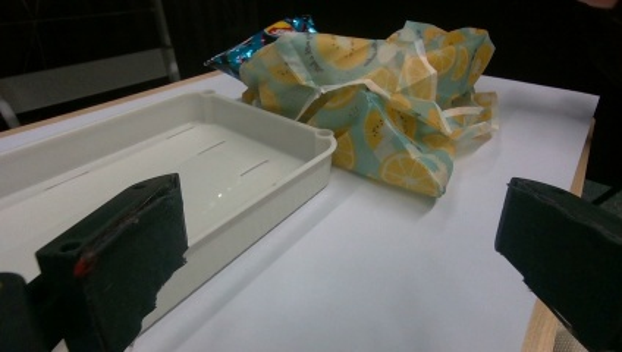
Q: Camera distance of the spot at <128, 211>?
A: About 0.07 metres.
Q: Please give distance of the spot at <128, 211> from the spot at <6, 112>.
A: About 1.76 metres.
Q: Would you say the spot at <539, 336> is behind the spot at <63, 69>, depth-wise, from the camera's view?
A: No.
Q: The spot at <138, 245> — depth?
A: About 0.07 metres.
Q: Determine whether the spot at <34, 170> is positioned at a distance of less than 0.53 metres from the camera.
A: Yes.
